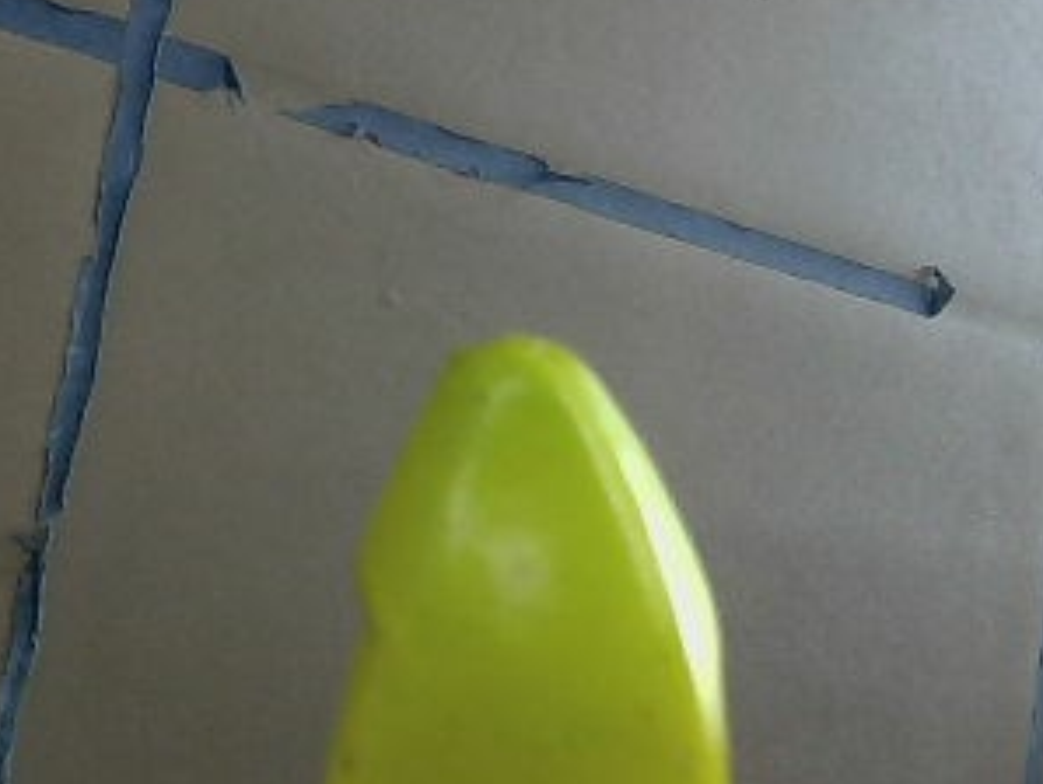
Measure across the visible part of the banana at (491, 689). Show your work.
Physical span ~ 3.0 cm
Edges: (351, 689), (719, 689)
Apparent span = 719 - 351 = 368 px
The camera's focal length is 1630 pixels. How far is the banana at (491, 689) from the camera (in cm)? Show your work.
Distance from the camera = focal length * physical span / apparent span = 1630 * 3.0 / 368 = 13.3 cm
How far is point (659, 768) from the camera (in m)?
0.13
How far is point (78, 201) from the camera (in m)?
0.35
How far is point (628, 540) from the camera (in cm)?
13.2
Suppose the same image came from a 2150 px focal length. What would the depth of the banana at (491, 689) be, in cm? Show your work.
Distance from the camera = focal length * physical span / apparent span = 2150 * 3.0 / 368 = 17.5 cm
